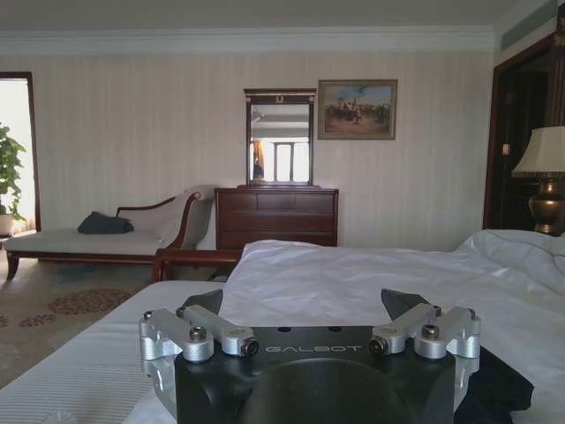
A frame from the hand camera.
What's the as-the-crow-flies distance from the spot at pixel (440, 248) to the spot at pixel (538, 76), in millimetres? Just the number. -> 1812
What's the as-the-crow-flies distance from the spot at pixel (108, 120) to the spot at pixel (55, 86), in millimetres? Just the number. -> 690
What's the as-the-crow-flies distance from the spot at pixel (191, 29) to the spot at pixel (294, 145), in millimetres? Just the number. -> 1584
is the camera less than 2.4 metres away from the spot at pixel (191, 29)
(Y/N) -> N.
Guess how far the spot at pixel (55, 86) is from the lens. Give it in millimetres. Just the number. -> 3727
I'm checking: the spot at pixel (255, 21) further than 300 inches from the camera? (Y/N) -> N.
